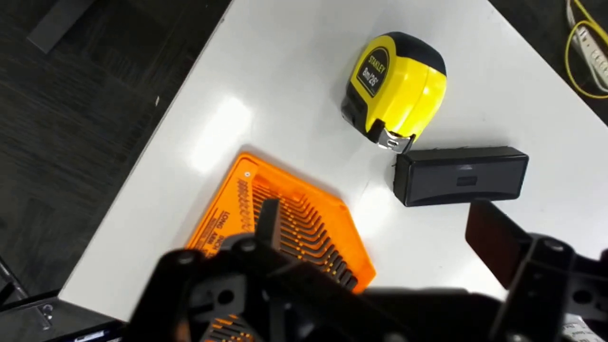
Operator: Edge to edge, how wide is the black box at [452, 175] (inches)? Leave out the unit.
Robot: 2.0
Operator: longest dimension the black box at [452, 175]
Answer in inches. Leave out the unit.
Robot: 5.0
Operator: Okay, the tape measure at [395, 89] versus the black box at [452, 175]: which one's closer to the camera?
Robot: tape measure
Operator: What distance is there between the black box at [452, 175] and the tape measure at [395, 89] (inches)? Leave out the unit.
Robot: 5.2
